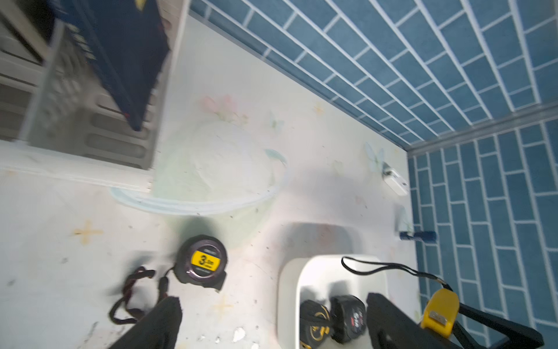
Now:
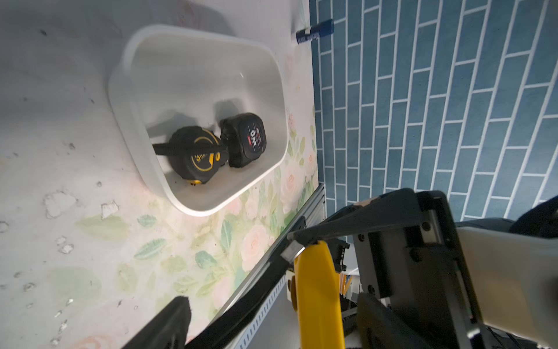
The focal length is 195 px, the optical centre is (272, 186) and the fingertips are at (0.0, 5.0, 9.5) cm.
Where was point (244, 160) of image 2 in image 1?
[345, 337]
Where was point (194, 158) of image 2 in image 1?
[312, 328]
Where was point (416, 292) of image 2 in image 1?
out of view
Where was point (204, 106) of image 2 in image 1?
[321, 284]
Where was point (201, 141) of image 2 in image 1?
[319, 316]
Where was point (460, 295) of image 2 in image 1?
out of view
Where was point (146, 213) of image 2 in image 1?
out of view
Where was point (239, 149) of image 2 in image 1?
[342, 327]
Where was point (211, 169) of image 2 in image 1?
[320, 339]
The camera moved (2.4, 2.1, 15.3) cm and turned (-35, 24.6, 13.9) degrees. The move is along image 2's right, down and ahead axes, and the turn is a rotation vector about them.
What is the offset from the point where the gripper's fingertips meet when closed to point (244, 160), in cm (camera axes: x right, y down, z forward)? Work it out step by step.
Match in image 1: (345, 337)
Lens distortion: small, but non-square pixels can throw off triangulation
Estimated depth ≈ 29.7 cm
Right of the camera ≈ -4.3 cm
Down from the camera ≈ -3.7 cm
Offset = (right, down, depth) - fingertips = (-4.3, -3.7, 29.7) - (0.0, 5.0, 9.5) = (-4.3, -8.7, 20.2) cm
Between the fingers? no
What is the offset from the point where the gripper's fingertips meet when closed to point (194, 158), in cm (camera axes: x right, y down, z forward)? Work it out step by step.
Match in image 1: (312, 328)
Lens distortion: small
With the camera's turn undone = (312, 328) rotated by (35, -24.6, -13.9) degrees = (239, 187)
Parallax in x = 239 - 194 = 45 px
Pixels from centre = 239 - 272 = -33 px
Depth = (focal length · move right - pixels from centre · move ahead) / parallax = (195 · 2.4 - (-33) · 15.3) / 45 = (468 - (-504.9)) / 45 = 972.9 / 45 = 21.6 cm
Right of the camera ≈ -8.6 cm
Down from the camera ≈ -2.9 cm
Offset = (right, down, depth) - fingertips = (-8.6, -2.9, 21.6) - (0.0, 5.0, 9.5) = (-8.6, -7.9, 12.1) cm
Between the fingers? no
